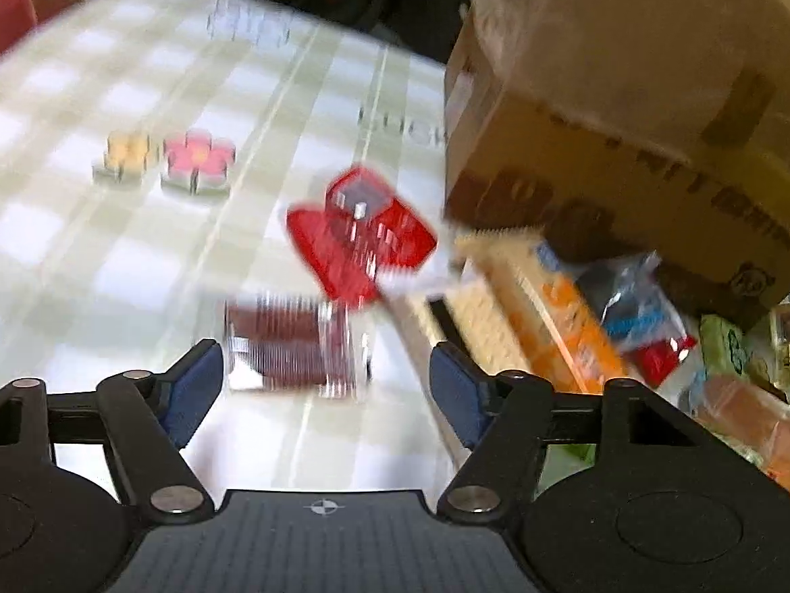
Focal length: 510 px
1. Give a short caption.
Gripper over packets on a checked tablecloth
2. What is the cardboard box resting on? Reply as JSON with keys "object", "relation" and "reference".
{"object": "cardboard box", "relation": "on", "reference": "checked tablecloth"}
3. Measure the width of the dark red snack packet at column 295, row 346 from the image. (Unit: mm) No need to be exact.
61 mm
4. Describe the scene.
A black gripper with blue pads is held over a table with a pale checked cover printed with flowers and lettering. Several wrapped packets lie on it, including a dark red one, a bright red one and an orange one. A brown cardboard box stands behind the packets on the right.
